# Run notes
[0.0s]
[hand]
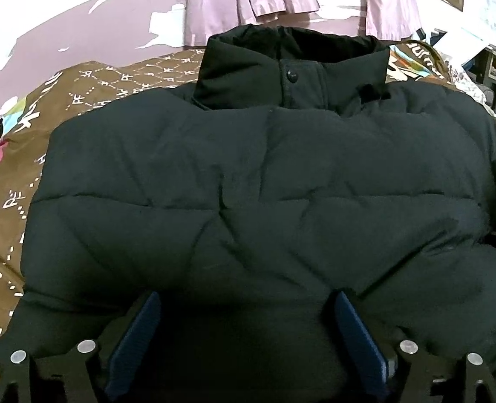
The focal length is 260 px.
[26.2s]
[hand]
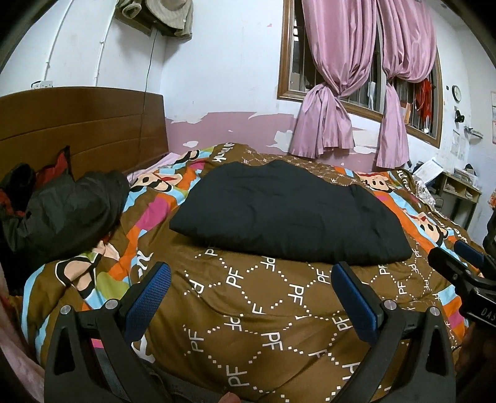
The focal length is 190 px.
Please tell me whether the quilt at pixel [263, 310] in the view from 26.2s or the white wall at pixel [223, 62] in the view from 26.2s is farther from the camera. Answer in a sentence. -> Seen from the camera, of the quilt at pixel [263, 310] in the view from 26.2s and the white wall at pixel [223, 62] in the view from 26.2s the further one is the white wall.
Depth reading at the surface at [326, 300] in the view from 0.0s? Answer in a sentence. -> Seen from the camera, the surface at [326, 300] in the view from 0.0s lies at a depth of 10.1 centimetres.
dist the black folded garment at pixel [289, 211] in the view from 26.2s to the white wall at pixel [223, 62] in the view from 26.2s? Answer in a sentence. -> The 3D distance between the black folded garment at pixel [289, 211] in the view from 26.2s and the white wall at pixel [223, 62] in the view from 26.2s comes to 135.6 centimetres.
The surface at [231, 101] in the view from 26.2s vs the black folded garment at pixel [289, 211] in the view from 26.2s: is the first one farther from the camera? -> yes
